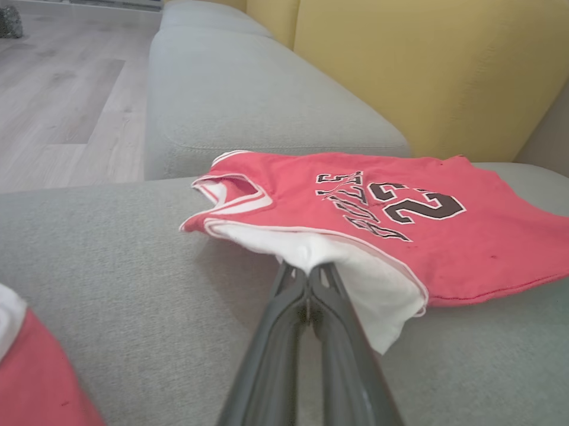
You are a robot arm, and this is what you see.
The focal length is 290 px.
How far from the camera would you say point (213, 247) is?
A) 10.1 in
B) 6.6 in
A
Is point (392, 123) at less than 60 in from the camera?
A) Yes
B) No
A
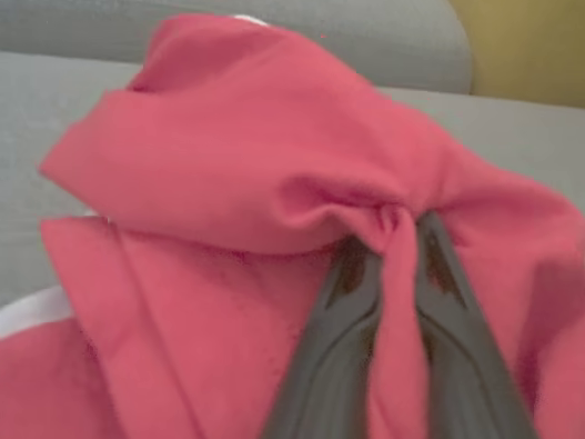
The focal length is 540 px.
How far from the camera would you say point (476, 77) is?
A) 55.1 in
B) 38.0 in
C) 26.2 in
C
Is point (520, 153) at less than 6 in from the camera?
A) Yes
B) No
B
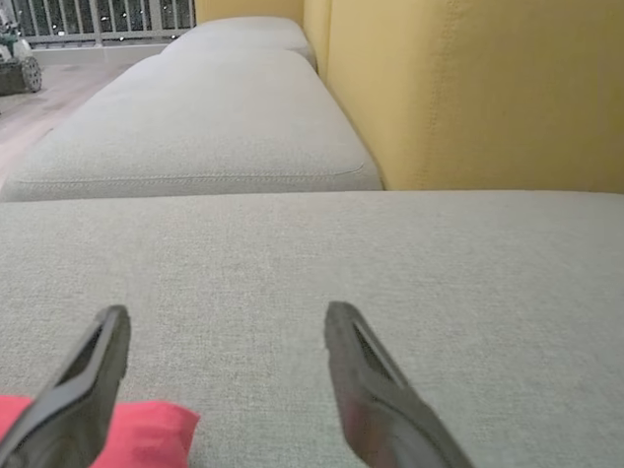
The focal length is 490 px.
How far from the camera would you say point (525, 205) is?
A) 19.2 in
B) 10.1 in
A
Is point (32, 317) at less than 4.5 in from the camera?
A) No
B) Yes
A
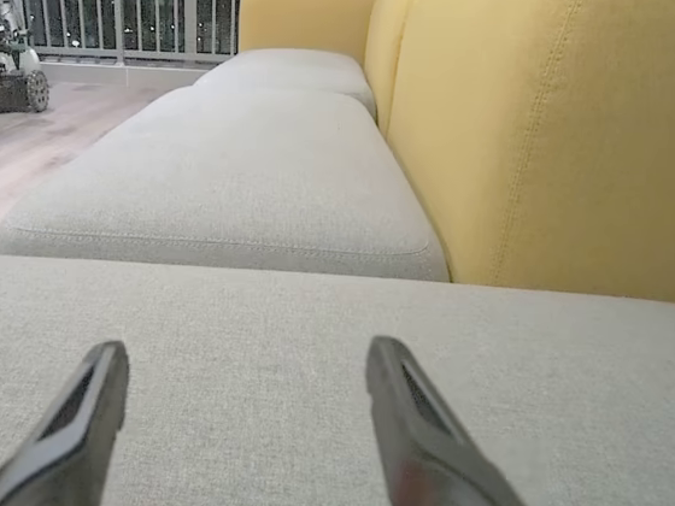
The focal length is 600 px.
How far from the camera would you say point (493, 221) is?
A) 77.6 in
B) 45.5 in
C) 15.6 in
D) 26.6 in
D
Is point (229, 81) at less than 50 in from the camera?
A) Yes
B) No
B
